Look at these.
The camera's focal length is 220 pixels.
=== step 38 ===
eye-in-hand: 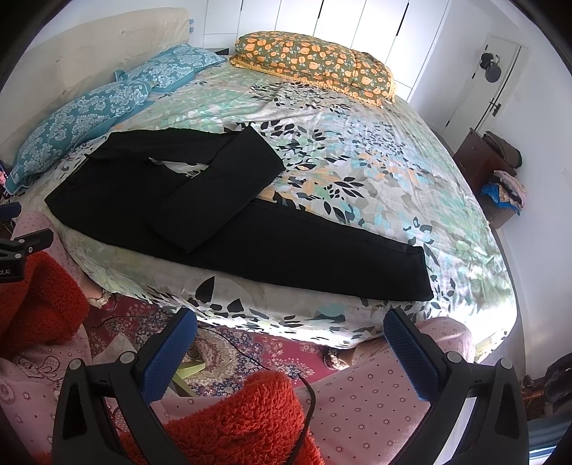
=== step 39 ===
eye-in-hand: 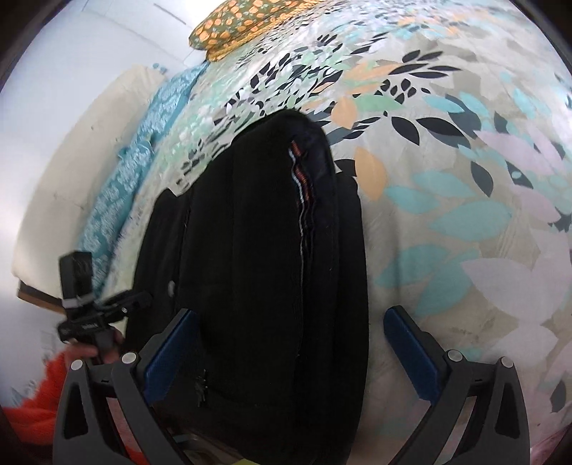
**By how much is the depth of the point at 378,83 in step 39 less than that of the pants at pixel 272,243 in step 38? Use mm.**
213 millimeters

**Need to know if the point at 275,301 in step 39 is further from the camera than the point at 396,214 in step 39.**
Nope

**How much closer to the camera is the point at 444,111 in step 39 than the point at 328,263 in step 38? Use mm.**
260 millimeters

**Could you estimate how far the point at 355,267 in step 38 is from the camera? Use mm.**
378 millimeters

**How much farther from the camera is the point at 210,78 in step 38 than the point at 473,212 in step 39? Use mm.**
809 millimeters

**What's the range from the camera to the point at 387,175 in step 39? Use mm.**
127 millimeters

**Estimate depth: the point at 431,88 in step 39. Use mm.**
123 millimeters

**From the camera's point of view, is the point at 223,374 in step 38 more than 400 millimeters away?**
Yep

